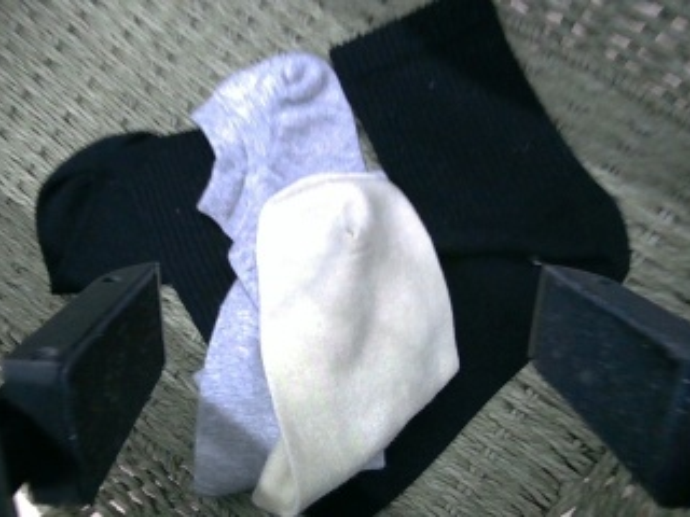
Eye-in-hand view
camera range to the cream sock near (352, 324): 16.7 centimetres.
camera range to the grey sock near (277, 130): 19.7 centimetres.
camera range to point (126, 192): 20.6 centimetres.
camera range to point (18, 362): 5.9 centimetres.
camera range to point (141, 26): 22.8 centimetres.
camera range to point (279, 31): 22.3 centimetres.
